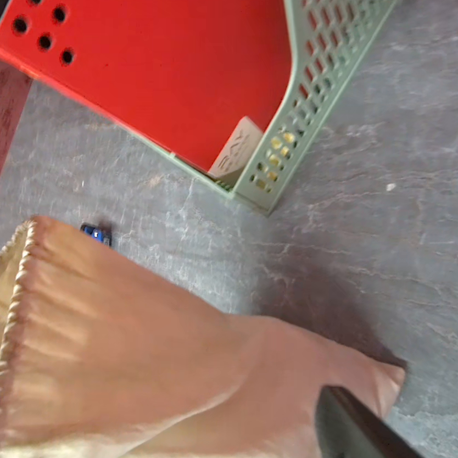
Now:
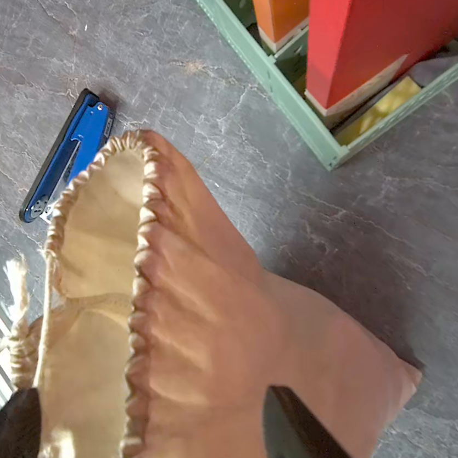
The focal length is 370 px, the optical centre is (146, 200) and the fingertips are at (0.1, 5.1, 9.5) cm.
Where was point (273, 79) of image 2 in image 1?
[183, 168]
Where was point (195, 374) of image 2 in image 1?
[69, 343]
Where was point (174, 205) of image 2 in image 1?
[52, 245]
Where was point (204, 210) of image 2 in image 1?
[95, 256]
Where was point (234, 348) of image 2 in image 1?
[117, 335]
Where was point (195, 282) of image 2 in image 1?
[76, 294]
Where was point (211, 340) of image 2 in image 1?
[90, 326]
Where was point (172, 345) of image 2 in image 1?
[46, 324]
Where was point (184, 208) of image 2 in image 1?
[63, 247]
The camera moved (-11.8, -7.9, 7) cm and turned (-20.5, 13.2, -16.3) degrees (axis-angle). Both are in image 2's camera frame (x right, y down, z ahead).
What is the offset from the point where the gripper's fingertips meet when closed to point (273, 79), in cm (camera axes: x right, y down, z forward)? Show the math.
Match in image 1: (183, 168)
Lens distortion: small
With the camera's turn undone = (183, 168) rotated by (20.5, -13.2, 16.3) degrees = (126, 26)
Shift in x = 126 − 273 = -147 px
Pixels from centre = 126 − 146 = -20 px
Depth = (focal length × move right − pixels from centre × move ahead) ÷ shift = (370 × (-11.8) − (-20) × 7) ÷ (-147) = (-4366 − (-140)) ÷ (-147) = -4226 ÷ (-147) = 28.7 cm
Right of the camera ≈ 9.9 cm
Down from the camera ≈ -8.8 cm
Offset = (right, down, depth) − fingertips = (9.9, -8.8, 28.7) − (0.1, 5.1, 9.5) = (9.8, -13.9, 19.2) cm
Would closing now pinch that exact spot? no
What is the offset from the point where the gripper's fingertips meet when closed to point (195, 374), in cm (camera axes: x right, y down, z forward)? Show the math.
Match in image 1: (69, 343)
Lens distortion: small
With the camera's turn undone = (69, 343) rotated by (20.5, -13.2, 16.3) degrees = (-38, 171)
Shift in x = -38 − 195 = -233 px
Pixels from centre = -38 − 146 = -184 px
Depth = (focal length × move right − pixels from centre × move ahead) ÷ shift = (370 × (-11.8) − (-184) × 7) ÷ (-233) = (-4366 − (-1288)) ÷ (-233) = -3078 ÷ (-233) = 13.2 cm
Right of the camera ≈ 1.8 cm
Down from the camera ≈ 5.8 cm
Offset = (right, down, depth) − fingertips = (1.8, 5.8, 13.2) − (0.1, 5.1, 9.5) = (1.7, 0.7, 3.7) cm
Would closing now pinch that exact spot? no
